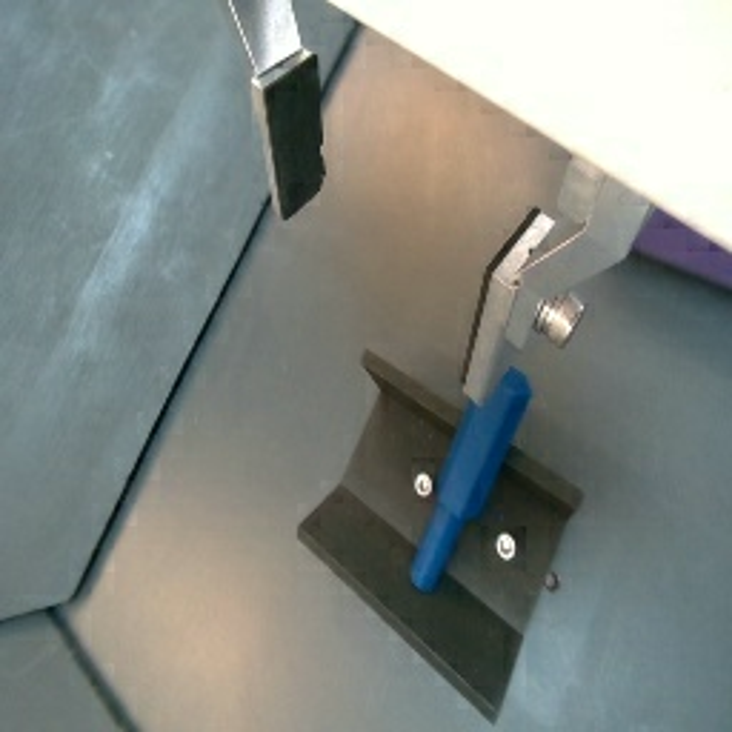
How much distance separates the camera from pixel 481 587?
0.784ft

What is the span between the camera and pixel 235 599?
0.950ft

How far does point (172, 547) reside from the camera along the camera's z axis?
0.314 m

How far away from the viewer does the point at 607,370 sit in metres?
0.251

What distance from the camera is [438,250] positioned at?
0.992 ft

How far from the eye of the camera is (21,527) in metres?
0.309

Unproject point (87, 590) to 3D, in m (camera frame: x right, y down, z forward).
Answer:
(-0.201, 0.126, 0.328)

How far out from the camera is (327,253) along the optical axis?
13.02 inches

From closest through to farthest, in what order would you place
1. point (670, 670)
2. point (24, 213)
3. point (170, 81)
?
1. point (670, 670)
2. point (24, 213)
3. point (170, 81)

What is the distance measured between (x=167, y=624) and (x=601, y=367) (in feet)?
0.993

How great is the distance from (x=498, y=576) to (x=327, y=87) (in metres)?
0.307

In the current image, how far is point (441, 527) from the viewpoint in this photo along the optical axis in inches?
8.62

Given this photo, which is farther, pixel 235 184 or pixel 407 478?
pixel 235 184

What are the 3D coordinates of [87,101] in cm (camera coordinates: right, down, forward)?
(-19.0, -13.9, 31.0)

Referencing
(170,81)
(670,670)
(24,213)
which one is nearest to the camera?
(670,670)

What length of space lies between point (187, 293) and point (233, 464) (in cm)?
10.5

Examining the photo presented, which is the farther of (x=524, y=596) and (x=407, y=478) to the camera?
(x=407, y=478)

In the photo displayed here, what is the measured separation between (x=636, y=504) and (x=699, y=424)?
0.045m

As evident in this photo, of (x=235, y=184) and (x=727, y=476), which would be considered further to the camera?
(x=235, y=184)

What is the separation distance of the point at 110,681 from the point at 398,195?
326mm

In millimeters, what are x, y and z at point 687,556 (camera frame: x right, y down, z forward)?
(164, 71, 219)

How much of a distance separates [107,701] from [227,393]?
17.5 cm

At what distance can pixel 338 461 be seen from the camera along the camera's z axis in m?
0.290
